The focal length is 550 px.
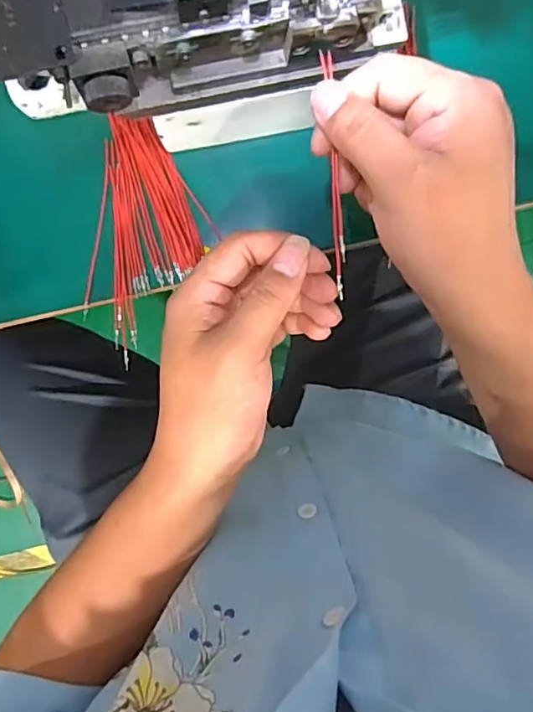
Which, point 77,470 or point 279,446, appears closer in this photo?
point 279,446

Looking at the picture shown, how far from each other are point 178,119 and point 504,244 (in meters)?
0.173

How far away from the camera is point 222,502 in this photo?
28.7 centimetres

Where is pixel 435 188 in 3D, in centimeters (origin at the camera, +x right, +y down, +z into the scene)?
(6.7, -6.7, 22.4)

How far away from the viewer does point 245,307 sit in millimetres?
256

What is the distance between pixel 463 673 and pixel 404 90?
0.240 m

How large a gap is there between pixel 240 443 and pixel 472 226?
138mm

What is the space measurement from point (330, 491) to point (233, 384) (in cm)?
15.3

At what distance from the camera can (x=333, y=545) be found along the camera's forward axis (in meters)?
0.326

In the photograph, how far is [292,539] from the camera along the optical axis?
334 millimetres

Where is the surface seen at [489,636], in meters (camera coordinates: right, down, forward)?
(0.092, 0.116, 0.231)

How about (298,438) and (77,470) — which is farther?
(77,470)

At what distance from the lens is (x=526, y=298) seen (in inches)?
9.91

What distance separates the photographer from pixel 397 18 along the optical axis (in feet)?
0.873

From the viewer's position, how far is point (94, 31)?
0.722 feet

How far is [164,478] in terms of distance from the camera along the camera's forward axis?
266mm

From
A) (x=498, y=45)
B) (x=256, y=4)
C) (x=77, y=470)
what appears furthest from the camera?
(x=77, y=470)

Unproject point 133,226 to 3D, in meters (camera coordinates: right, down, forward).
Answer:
(-0.081, -0.079, 0.334)

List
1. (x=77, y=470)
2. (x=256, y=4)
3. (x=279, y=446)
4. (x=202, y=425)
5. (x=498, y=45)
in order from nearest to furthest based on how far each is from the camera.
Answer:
(x=256, y=4)
(x=202, y=425)
(x=498, y=45)
(x=279, y=446)
(x=77, y=470)

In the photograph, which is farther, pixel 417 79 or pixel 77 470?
pixel 77 470

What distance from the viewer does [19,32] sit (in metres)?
0.215

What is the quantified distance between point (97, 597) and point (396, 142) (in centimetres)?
27.2

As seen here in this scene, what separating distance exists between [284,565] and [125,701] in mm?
107
